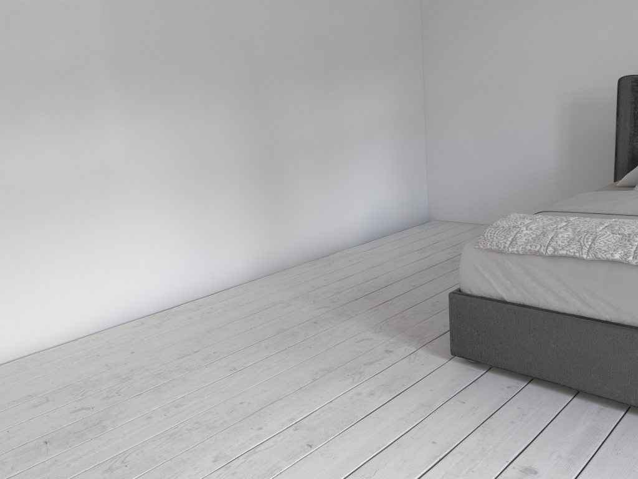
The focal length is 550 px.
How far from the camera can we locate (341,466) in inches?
68.6

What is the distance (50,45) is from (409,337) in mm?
2318

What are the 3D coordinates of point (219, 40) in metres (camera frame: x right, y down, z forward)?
(-0.63, -1.25, 3.51)

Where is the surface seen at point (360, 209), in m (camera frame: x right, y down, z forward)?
(0.35, -0.23, 4.64)

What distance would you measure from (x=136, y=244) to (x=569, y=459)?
2.49 metres

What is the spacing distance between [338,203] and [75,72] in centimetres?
219

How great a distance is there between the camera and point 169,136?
333 centimetres

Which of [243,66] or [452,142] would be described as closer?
[243,66]

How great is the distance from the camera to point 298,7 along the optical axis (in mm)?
3937

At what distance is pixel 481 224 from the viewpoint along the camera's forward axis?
4961 mm

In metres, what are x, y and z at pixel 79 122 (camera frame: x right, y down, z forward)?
(-1.28, -0.61, 2.95)

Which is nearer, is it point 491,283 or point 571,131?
point 491,283

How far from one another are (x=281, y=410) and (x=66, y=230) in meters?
1.64

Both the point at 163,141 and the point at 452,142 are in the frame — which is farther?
the point at 452,142

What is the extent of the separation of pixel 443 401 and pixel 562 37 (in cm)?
328

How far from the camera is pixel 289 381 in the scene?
232cm

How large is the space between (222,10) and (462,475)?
3.02 m

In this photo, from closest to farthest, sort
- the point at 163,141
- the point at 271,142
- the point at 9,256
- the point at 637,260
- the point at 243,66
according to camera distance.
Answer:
the point at 637,260
the point at 9,256
the point at 163,141
the point at 243,66
the point at 271,142

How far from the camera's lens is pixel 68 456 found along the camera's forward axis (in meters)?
1.91

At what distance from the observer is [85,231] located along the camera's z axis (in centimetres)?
303

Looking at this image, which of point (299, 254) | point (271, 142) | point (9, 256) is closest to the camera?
point (9, 256)

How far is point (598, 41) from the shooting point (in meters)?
4.00

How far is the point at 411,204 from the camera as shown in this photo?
515 cm
